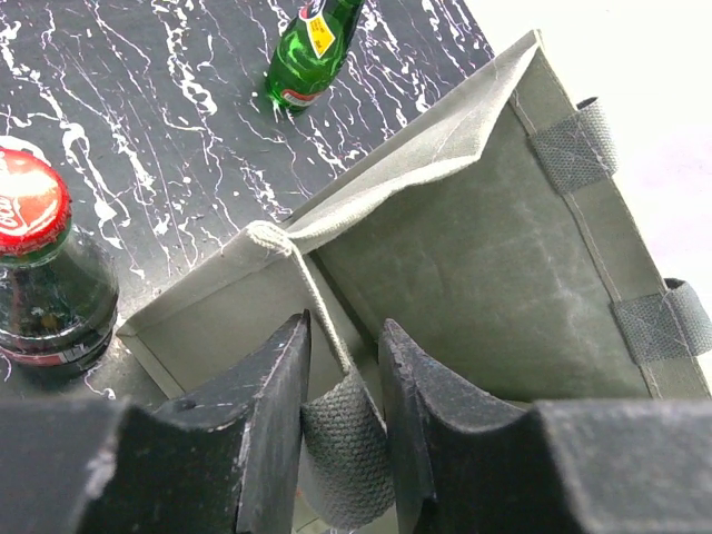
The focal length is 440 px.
Question: Which object, pixel x=528, y=253 or the woven strap handle at x=345, y=444, has more distance to the camera?
Answer: Pixel x=528, y=253

Question: Tell me how far into the scene pixel x=267, y=396 sits, measured from the camera.
Answer: Approximately 8 centimeters

Question: Which is farther away in this picture, pixel x=478, y=492 or pixel x=468, y=392?
Answer: Pixel x=468, y=392

Question: Pixel x=342, y=99 vs pixel x=388, y=337: is the first one farther from the camera?
Answer: Yep

Question: Pixel x=616, y=289 — depth?
Answer: Approximately 25 centimeters

Question: How far apart, point to point, are pixel x=478, y=492 and the woven strap handle at x=345, y=444?
Answer: Approximately 9 centimeters

